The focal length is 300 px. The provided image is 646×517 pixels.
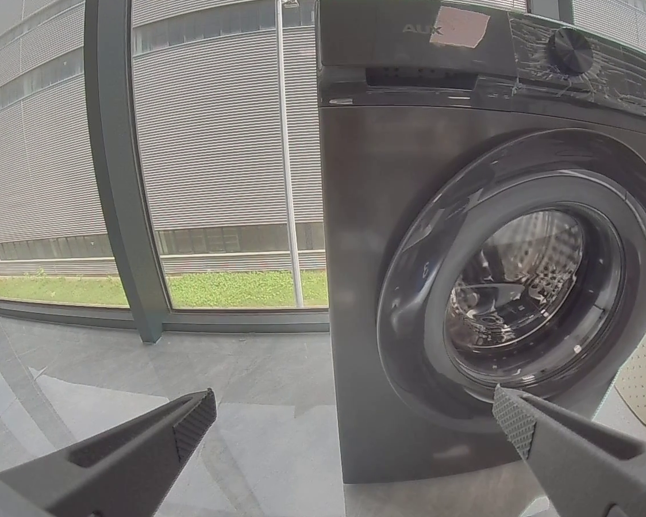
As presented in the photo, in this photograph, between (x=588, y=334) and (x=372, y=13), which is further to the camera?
(x=588, y=334)

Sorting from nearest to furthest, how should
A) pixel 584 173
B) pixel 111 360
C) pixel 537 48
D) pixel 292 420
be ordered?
1. pixel 537 48
2. pixel 584 173
3. pixel 292 420
4. pixel 111 360

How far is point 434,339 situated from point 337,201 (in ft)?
0.696

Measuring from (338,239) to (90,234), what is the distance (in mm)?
1262

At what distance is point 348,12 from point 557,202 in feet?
1.050

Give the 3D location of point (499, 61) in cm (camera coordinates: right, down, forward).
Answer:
(18.4, -20.8, 24.4)

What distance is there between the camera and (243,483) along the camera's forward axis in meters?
0.578

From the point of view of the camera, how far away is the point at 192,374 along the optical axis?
0.929 metres

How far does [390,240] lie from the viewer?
33.8 centimetres

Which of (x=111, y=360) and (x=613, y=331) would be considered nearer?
(x=613, y=331)

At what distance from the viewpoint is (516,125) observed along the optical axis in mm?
273

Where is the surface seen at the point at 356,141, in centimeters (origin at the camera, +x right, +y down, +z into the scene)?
(3.3, -12.2, 29.7)

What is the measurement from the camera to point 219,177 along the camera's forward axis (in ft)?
3.251

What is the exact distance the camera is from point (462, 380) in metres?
0.406

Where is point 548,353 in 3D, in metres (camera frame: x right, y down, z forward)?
(0.383, 0.169, 0.419)

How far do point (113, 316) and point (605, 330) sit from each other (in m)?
1.627

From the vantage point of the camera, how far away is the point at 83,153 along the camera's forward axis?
0.965m

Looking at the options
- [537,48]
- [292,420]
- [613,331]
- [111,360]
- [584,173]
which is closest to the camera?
[537,48]

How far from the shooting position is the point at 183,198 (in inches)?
40.36

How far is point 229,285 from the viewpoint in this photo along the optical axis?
1154 millimetres

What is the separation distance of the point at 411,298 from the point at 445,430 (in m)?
0.320

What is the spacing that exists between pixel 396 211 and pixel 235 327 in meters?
0.965
